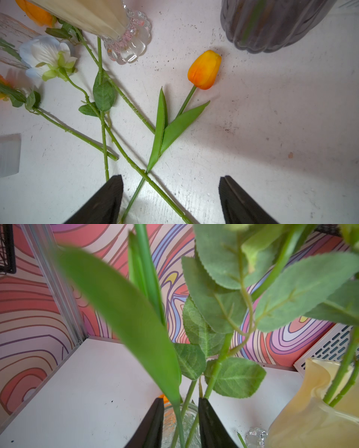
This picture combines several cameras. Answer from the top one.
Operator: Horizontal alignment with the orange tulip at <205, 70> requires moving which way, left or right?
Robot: Right.
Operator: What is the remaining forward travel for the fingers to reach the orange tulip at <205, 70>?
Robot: About 9.4 cm.
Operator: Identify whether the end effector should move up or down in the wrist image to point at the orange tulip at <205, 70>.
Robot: Up.
